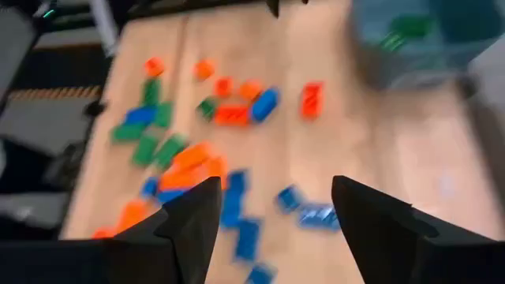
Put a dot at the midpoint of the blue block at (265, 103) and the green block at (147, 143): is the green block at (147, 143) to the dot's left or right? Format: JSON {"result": "left"}
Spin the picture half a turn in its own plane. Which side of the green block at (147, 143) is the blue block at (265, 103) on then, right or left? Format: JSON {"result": "left"}
